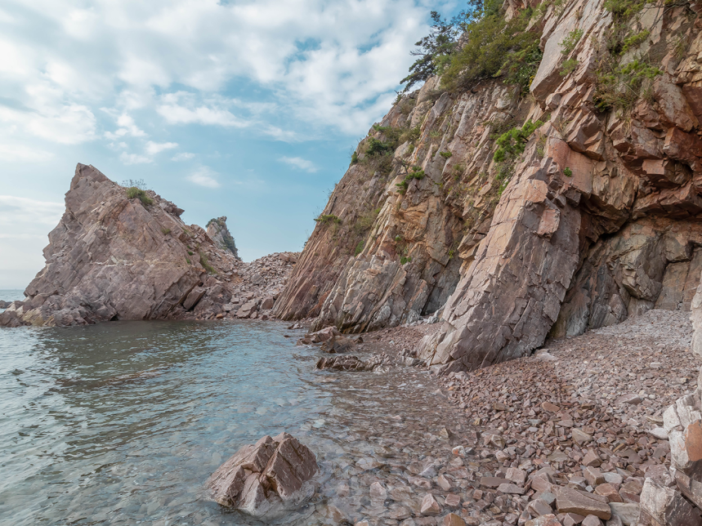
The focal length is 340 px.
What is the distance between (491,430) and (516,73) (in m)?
19.2

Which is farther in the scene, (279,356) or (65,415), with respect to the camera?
(279,356)

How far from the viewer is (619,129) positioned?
12193 millimetres

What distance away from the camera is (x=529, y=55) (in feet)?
59.6

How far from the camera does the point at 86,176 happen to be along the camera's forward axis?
1419 inches

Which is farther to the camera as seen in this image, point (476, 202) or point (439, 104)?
point (439, 104)

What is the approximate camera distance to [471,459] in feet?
20.3

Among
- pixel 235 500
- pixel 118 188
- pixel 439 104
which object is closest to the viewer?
pixel 235 500

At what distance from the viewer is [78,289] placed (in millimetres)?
30694

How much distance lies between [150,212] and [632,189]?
129 ft

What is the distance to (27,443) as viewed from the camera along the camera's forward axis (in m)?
7.49

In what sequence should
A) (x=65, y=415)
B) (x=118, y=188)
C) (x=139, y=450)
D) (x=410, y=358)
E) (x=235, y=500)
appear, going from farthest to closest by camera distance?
(x=118, y=188) → (x=410, y=358) → (x=65, y=415) → (x=139, y=450) → (x=235, y=500)

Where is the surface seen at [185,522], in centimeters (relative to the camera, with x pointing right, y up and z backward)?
(-234, -367, -489)

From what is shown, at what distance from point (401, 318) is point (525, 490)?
16091 mm

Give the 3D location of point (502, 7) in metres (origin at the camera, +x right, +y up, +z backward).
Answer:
(9.83, 16.56, -21.99)

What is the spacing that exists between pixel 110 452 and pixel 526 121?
745 inches

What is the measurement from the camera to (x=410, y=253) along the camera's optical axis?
2238 cm

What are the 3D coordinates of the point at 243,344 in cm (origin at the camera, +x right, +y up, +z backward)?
(-580, -442, -1876)

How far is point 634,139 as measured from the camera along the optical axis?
11983 mm

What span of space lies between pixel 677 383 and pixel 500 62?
19733 mm

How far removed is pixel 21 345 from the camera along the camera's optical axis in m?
18.7

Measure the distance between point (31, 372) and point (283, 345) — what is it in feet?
32.7
